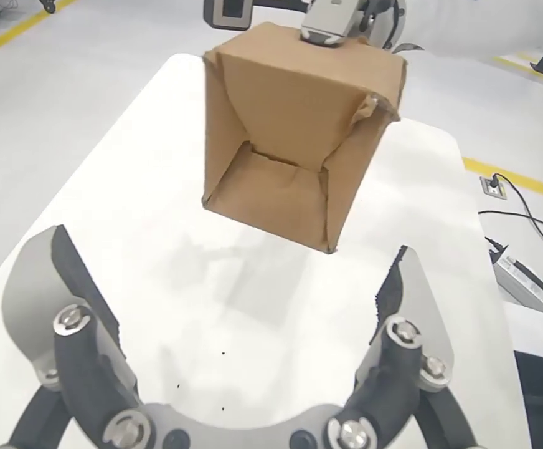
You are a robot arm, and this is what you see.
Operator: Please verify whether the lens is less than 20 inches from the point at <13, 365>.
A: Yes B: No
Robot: A
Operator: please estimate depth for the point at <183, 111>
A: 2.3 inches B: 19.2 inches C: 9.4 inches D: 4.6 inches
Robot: B
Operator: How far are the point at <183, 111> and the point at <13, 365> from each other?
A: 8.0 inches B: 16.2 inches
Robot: B
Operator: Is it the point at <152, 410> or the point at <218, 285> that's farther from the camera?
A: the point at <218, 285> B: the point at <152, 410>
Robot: A
